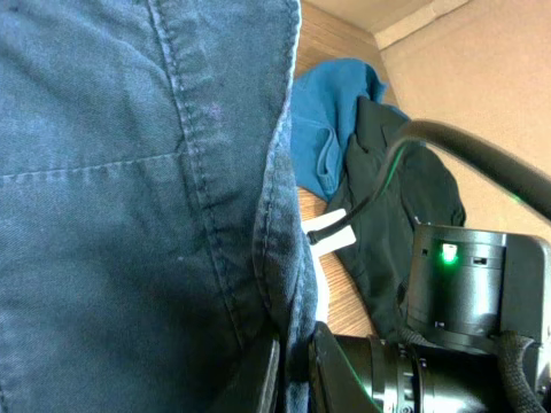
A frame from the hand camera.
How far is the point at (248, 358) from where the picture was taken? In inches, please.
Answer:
2.9
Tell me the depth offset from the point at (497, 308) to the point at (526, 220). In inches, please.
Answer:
15.9
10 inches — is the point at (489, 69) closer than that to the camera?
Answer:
nope
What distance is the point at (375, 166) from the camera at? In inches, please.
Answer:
18.1
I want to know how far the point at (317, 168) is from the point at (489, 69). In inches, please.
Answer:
16.1
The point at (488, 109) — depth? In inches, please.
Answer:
23.6
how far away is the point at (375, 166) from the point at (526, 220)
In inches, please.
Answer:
12.4
